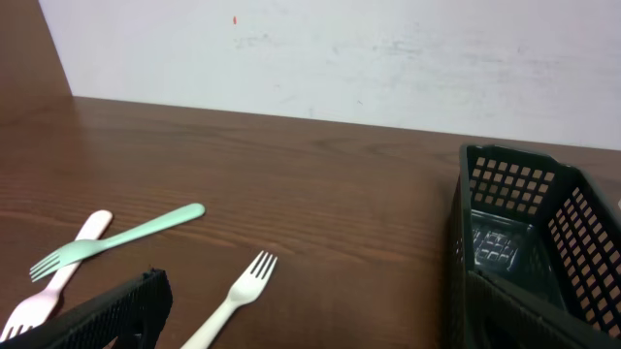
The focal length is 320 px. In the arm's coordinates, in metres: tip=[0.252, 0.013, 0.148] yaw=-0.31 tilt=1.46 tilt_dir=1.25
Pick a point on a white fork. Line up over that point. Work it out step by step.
White fork: pixel (236, 297)
Where the gripper would land: below the picture
Gap right in the picture: about -0.053 m
Gap up in the picture: about 0.110 m
Picture right, in the arm's axes = (cos(yaw), sin(yaw)) = (cos(-0.31), sin(-0.31)) = (0.952, -0.305)
Picture up, in the arm's axes = (-sin(yaw), cos(yaw)) = (0.305, 0.952)
Move = gap right * picture right + gap up * picture up = -0.053 * (0.952, -0.305) + 0.110 * (0.305, 0.952) = (-0.017, 0.121) m
Goal = tip + move = (0.252, 0.013) + (-0.017, 0.121) = (0.235, 0.134) m
Length of the move = sqrt((-0.017)^2 + 0.121^2) = 0.122 m
Lined up before the move (within 0.02 m)? 0.122 >= 0.02, so no
